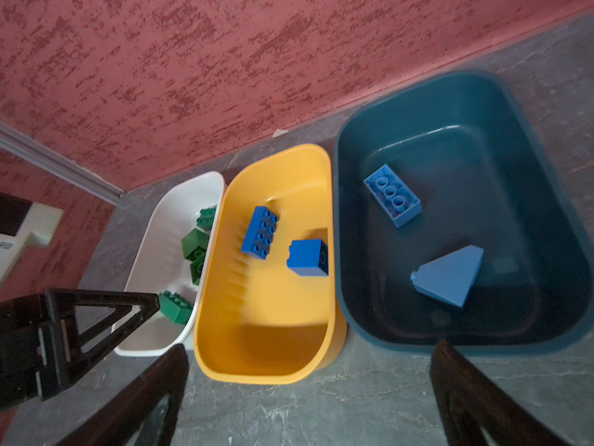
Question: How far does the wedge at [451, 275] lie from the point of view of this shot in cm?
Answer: 20.0 cm

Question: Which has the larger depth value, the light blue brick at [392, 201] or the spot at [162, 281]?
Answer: the spot at [162, 281]

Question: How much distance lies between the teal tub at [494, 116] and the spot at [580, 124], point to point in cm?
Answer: 8.1 cm

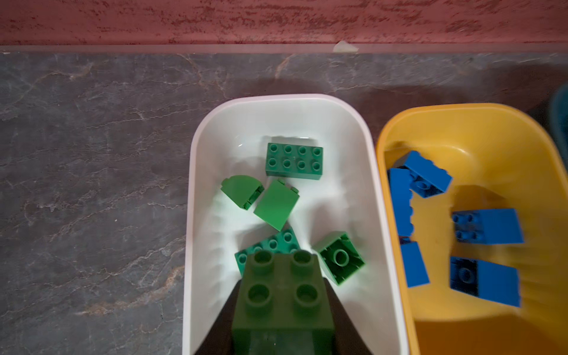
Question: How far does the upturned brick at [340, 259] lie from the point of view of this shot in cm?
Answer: 18.5 cm

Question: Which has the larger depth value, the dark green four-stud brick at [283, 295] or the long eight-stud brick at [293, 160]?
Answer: the long eight-stud brick

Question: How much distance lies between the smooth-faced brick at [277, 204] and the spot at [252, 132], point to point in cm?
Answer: 8.2 cm

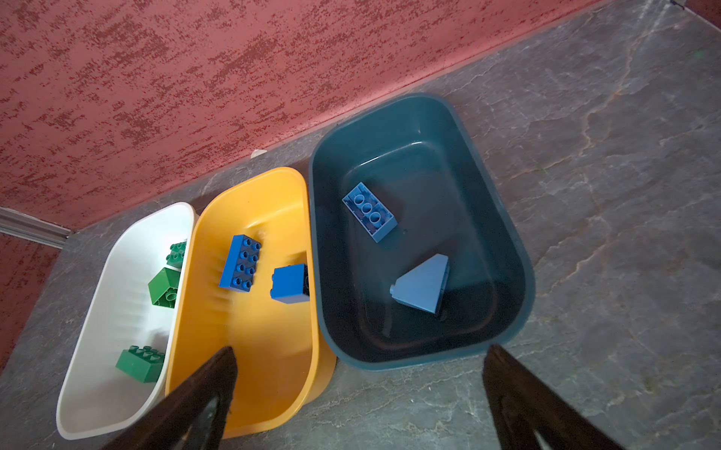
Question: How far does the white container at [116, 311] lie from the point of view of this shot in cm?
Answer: 34.9 cm

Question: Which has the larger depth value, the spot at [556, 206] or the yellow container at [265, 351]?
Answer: the yellow container at [265, 351]

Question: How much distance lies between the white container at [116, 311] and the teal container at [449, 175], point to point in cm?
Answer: 47.1 cm

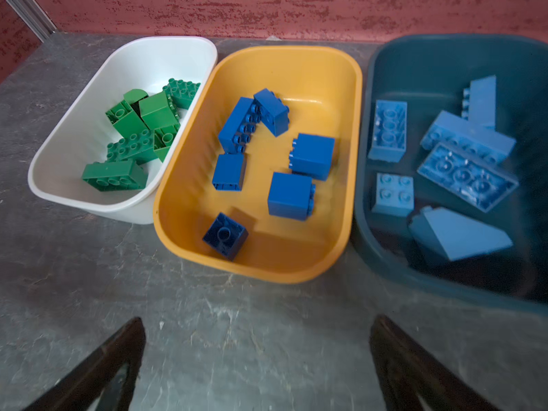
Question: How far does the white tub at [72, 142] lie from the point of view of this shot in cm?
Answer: 25.9 cm

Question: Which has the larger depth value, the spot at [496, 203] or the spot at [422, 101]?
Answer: the spot at [422, 101]

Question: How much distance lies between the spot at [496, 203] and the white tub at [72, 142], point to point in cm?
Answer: 44.5 cm

